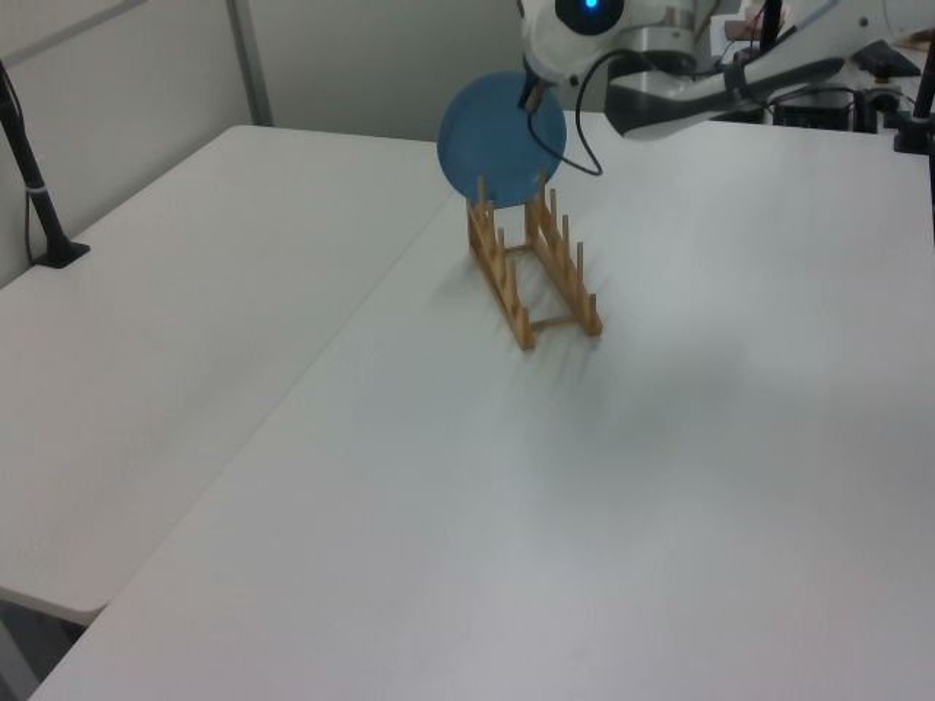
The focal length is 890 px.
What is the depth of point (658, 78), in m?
0.983
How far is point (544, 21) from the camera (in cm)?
98.0
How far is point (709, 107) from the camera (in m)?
0.963
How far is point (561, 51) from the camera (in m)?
0.987
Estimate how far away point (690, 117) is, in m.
0.985
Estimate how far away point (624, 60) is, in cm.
99.7
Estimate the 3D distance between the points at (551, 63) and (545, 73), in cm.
3.6
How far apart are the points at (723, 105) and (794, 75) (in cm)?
7.9
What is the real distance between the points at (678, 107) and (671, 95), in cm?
1.6
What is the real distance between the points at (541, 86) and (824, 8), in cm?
39.8
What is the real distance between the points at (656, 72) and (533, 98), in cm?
25.1
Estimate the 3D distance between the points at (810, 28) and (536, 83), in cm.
38.3
